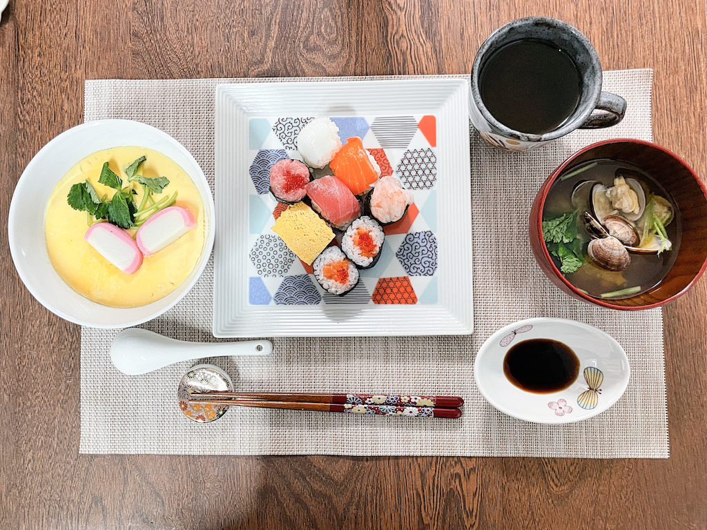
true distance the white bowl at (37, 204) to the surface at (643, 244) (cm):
43.5
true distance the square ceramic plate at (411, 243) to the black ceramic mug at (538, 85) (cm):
14.6
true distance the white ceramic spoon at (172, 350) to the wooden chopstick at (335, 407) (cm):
13.3
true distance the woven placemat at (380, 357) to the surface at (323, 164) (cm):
15.9
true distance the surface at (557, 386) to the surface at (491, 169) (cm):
17.6
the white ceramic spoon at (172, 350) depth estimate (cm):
46.0
